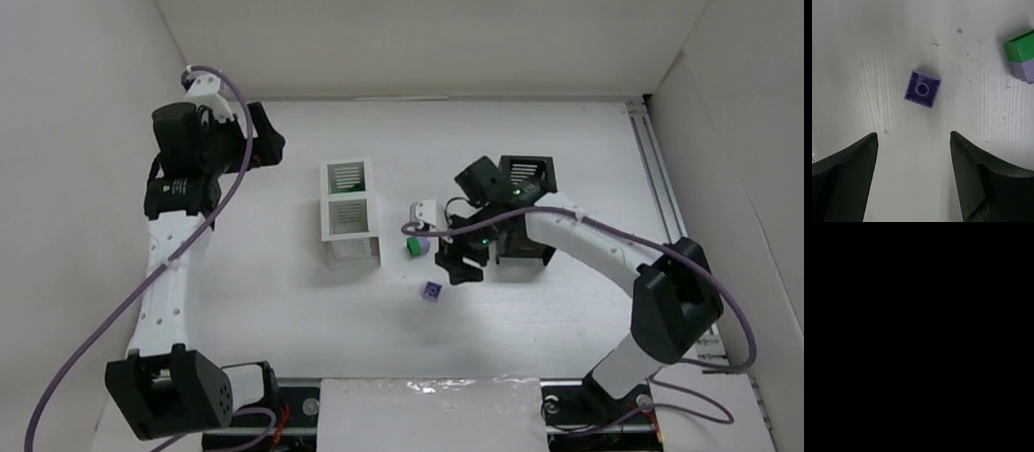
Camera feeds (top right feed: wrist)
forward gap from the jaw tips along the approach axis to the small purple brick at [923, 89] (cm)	5.8
